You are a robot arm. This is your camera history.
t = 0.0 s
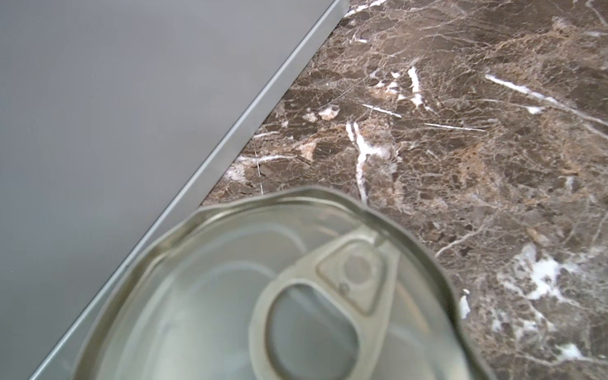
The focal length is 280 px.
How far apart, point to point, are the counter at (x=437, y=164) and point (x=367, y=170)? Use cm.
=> 4.6
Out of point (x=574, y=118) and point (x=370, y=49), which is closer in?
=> point (x=574, y=118)
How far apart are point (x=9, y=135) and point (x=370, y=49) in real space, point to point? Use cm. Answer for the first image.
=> 23.9
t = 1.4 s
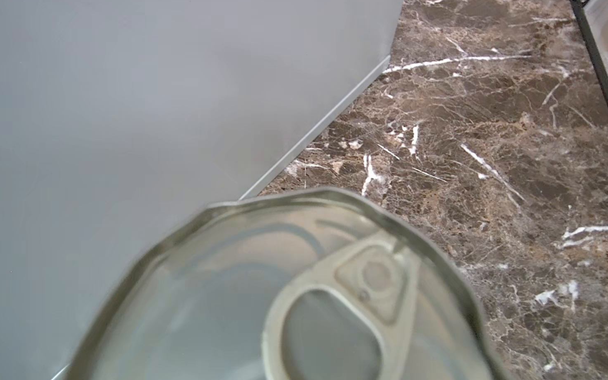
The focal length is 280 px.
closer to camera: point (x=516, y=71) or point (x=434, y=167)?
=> point (x=434, y=167)
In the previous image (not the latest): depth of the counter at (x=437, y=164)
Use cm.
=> 18.5
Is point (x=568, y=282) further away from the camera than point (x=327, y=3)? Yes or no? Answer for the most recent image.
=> yes
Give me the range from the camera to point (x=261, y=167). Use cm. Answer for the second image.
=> 29.2
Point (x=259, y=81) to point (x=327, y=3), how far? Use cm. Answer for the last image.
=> 7.8
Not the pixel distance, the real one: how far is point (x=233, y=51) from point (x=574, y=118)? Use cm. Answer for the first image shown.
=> 23.1
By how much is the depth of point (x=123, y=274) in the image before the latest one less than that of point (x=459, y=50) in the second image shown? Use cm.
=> 23.3
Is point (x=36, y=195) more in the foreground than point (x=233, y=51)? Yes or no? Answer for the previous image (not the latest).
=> yes
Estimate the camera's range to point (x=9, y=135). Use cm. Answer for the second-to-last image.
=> 9.4
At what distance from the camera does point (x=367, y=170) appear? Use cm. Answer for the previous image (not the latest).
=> 18.8
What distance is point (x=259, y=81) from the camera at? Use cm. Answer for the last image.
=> 21.6
